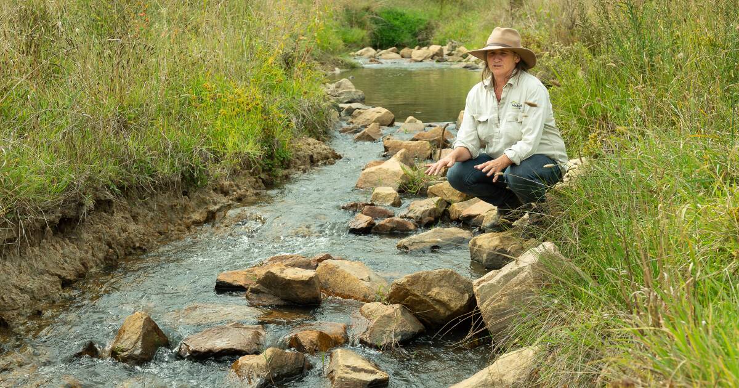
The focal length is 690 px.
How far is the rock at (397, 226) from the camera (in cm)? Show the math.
Edges: (372, 228), (417, 228)
True size: about 34.8 cm
Size in the image = 417 - 372 = 45 px
Depth = focal length * true size / size in the image = 690 * 34.8 / 45 = 533.6 cm
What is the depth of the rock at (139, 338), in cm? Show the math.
Edges: (110, 357), (154, 320)
True size: about 27.8 cm
Size in the image = sqrt((154 - 110)^2 + (357 - 320)^2) = 57 px
Depth = focal length * true size / size in the image = 690 * 27.8 / 57 = 336.5 cm
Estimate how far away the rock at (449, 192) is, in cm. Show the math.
Edges: (429, 186), (471, 198)
True size: about 38.3 cm
Size in the image = sqrt((471 - 429)^2 + (198 - 186)^2) = 44 px
Depth = focal length * true size / size in the image = 690 * 38.3 / 44 = 600.6 cm
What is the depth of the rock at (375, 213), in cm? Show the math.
Edges: (361, 210), (394, 215)
True size: about 27.8 cm
Size in the image = sqrt((394 - 361)^2 + (215 - 210)^2) = 33 px
Depth = focal length * true size / size in the image = 690 * 27.8 / 33 = 581.3 cm
